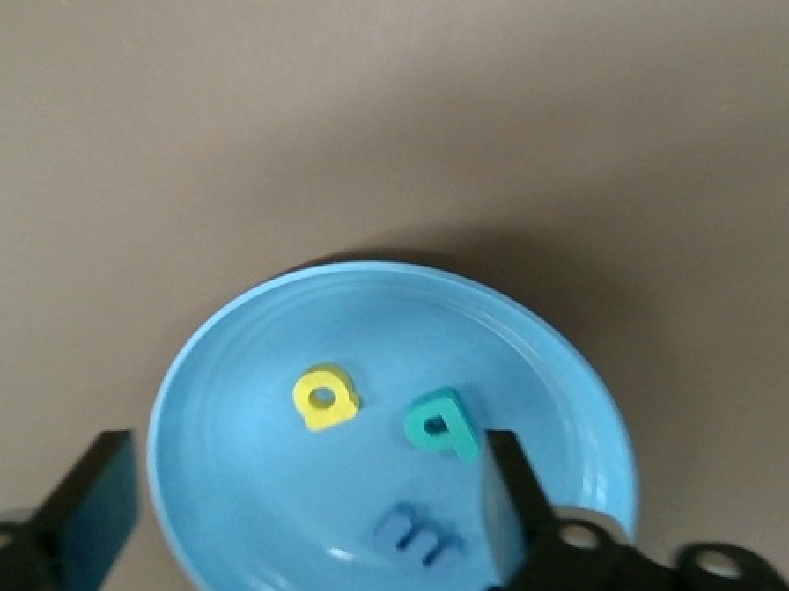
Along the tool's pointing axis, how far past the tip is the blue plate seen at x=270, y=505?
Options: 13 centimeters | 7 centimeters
13 centimeters
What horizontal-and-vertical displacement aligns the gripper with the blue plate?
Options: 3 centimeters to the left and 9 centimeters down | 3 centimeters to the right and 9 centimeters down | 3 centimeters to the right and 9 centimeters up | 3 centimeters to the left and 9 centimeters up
3 centimeters to the left and 9 centimeters down
